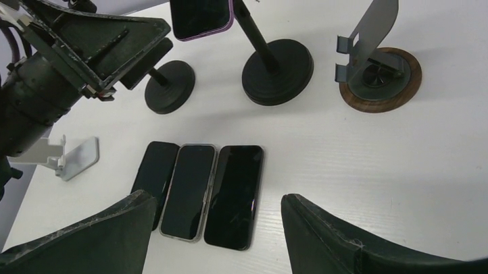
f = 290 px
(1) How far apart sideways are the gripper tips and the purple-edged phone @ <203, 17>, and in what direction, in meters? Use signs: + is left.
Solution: +0.017
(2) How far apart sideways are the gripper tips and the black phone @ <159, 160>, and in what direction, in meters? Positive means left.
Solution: +0.105
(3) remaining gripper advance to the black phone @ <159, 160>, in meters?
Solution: 0.240
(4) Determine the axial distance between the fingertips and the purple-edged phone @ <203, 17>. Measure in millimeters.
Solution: 222
